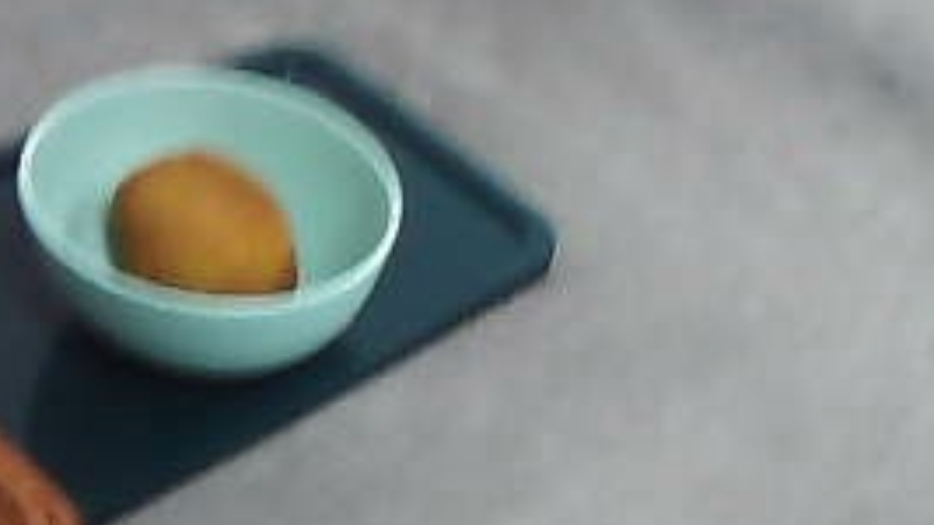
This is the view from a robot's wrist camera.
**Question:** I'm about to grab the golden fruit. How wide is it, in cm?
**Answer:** 5.9 centimetres

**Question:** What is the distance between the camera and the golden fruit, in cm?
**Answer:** 53.1 centimetres

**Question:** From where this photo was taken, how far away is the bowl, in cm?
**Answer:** 51.9 centimetres

